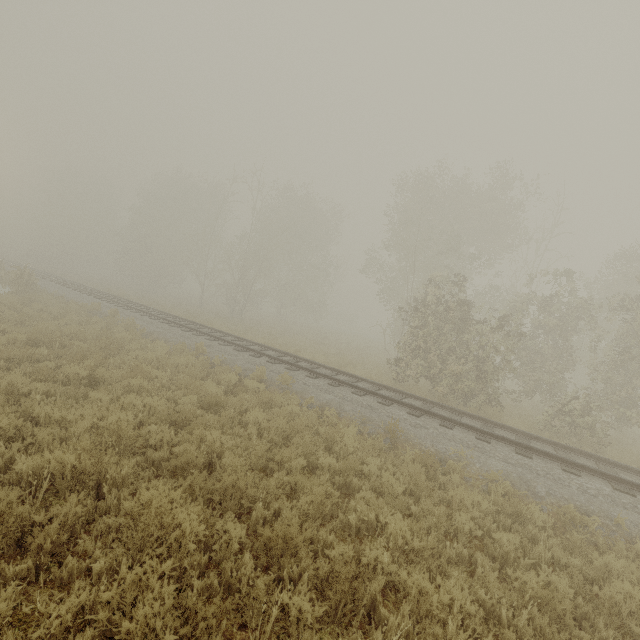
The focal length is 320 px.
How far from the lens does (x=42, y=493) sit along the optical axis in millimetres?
4273

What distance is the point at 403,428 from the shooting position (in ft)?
29.7

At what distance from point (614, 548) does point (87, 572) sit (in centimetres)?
805

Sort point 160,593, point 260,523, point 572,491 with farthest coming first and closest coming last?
point 572,491 > point 260,523 > point 160,593

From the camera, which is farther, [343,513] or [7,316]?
[7,316]

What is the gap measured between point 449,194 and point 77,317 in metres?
26.7

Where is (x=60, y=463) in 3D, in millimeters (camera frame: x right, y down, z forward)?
(-3893, 2153, 4801)

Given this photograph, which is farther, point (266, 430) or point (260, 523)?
point (266, 430)

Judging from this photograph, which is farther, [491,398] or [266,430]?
[491,398]

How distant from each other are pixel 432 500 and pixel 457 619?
7.28 feet

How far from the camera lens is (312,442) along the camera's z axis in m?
7.06

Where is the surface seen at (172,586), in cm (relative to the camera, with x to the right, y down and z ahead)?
(-143, 258, 310)

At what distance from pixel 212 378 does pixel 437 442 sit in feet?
24.5

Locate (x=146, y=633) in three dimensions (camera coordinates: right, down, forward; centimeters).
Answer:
(-169, 305, 312)

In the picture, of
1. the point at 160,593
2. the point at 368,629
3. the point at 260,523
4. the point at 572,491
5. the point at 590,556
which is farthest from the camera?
the point at 572,491

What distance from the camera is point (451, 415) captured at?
10734 mm

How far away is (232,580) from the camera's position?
364 centimetres

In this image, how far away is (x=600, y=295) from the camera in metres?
21.9

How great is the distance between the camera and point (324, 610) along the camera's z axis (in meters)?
3.37

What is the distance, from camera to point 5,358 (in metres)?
8.20
